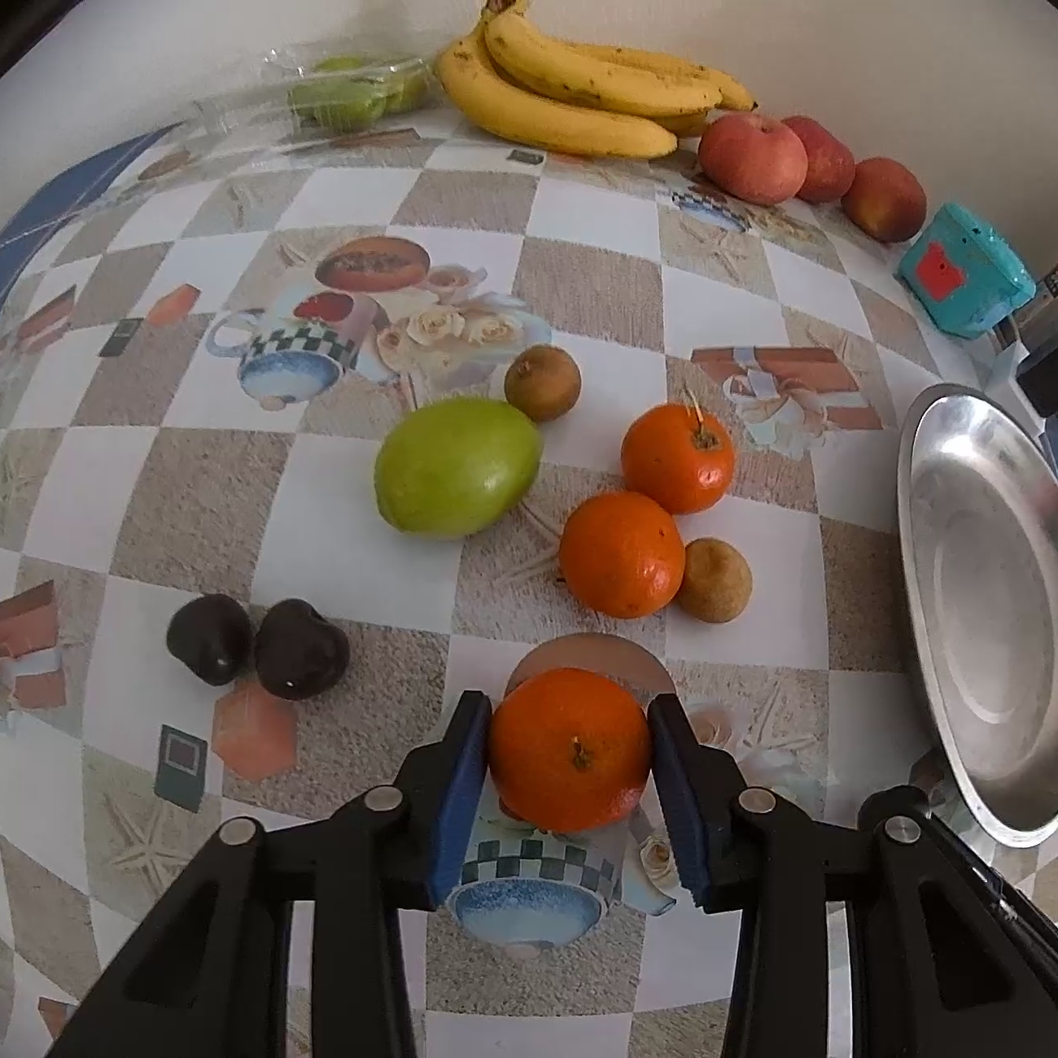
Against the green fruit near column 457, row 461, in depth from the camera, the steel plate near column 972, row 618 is farther.
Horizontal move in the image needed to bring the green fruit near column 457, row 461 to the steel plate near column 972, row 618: right.
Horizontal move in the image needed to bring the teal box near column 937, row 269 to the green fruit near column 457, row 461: left.
